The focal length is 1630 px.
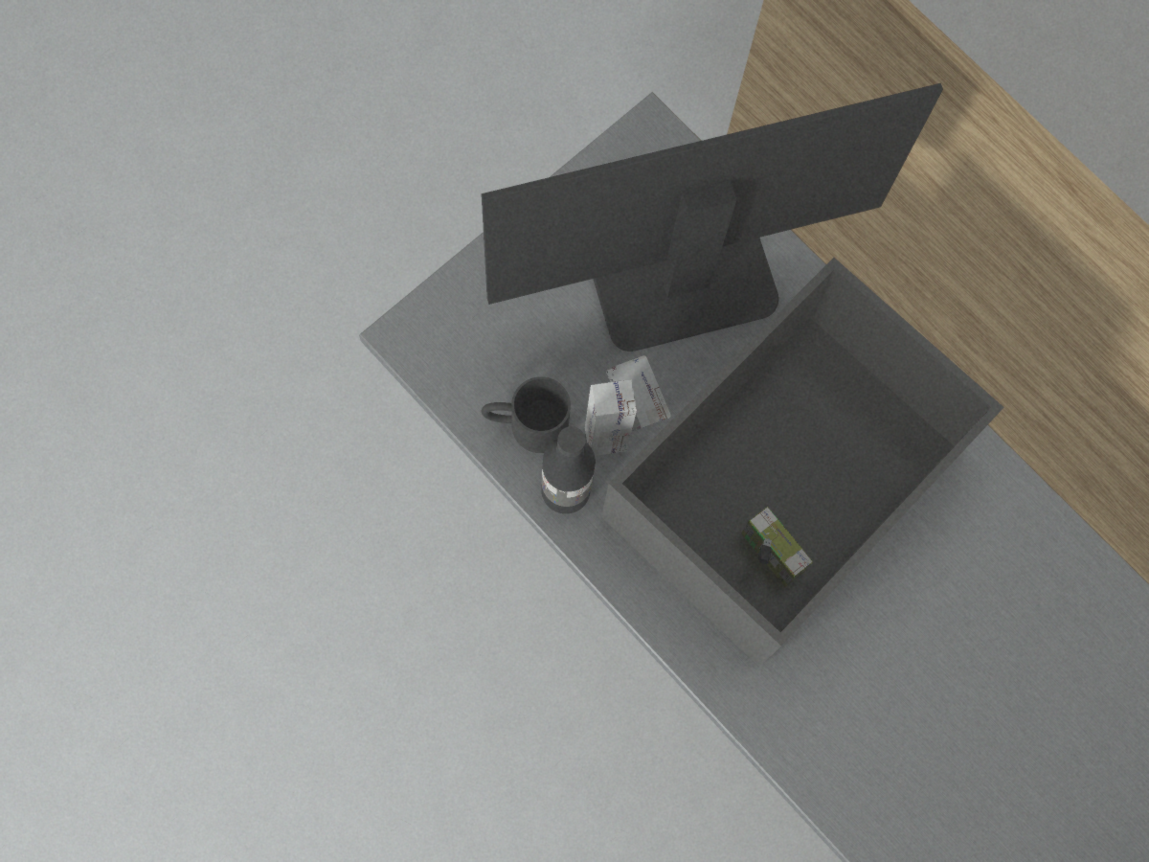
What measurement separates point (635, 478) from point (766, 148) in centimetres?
40.3

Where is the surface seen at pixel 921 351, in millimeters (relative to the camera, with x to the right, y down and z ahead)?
(401, -92, 1878)

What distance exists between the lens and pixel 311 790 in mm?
2474

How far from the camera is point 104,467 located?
2600 mm

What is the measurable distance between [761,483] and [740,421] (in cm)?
8.1

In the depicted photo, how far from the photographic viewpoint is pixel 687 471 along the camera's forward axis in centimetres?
199.1

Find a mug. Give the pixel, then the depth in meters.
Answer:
(534, 413), 2.004 meters

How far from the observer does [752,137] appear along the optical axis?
1704 millimetres

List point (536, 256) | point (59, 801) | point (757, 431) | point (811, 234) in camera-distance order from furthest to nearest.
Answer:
1. point (811, 234)
2. point (59, 801)
3. point (757, 431)
4. point (536, 256)

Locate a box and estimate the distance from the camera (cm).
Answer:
(610,417), 183.7 cm

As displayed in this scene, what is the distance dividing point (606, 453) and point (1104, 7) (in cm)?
148.7

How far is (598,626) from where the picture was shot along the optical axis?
2556 mm

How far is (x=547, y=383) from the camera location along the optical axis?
1940 mm

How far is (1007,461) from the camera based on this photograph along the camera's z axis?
79.18 inches

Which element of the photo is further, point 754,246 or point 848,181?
point 754,246

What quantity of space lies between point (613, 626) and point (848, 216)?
73.1cm

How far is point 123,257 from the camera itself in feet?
8.849

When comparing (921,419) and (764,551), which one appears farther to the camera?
(921,419)

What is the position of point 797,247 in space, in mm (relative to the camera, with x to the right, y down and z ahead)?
(284, -234, 2079)
